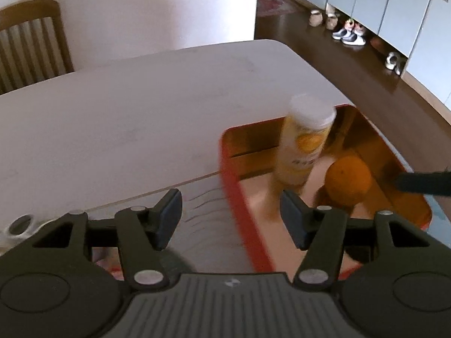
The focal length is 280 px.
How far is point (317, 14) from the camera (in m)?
2.30
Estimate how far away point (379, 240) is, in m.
0.07
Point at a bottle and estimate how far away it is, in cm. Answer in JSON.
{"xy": [308, 122], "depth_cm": 25.5}
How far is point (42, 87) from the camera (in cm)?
44.2
